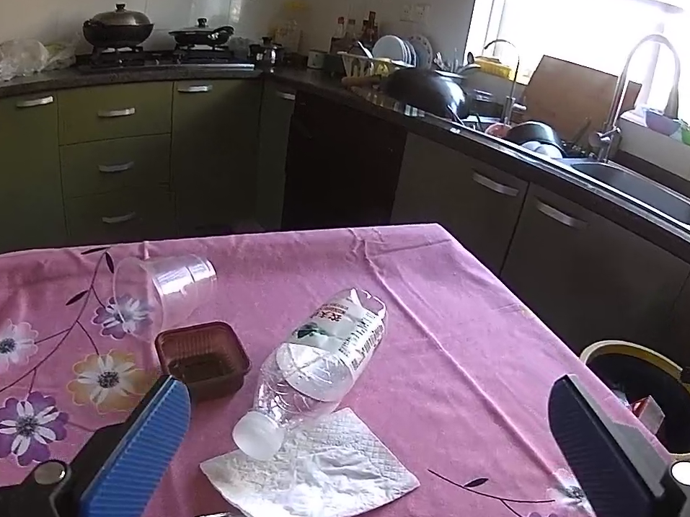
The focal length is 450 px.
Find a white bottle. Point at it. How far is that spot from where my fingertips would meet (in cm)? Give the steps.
Where the fingertips would meet: pixel (366, 374), depth ≈ 13.1 cm
White bottle: pixel (305, 379), depth ≈ 29.9 cm
Ahead = object depth - fingertip depth = 29.9 - 13.1 = 16.8 cm
Right of the fingertips ≈ -4.3 cm
Down from the fingertips ≈ 4.9 cm
Total distance = √(ahead² + right² + down²) = √(16.8² + (-4.3)² + 4.9²) = 18.0 cm
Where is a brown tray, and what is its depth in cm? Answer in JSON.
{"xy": [205, 357], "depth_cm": 36.2}
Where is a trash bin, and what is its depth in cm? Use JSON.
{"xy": [629, 370], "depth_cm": 56.7}
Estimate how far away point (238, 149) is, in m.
1.822
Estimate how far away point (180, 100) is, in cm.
155.9
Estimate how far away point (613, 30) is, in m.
1.189
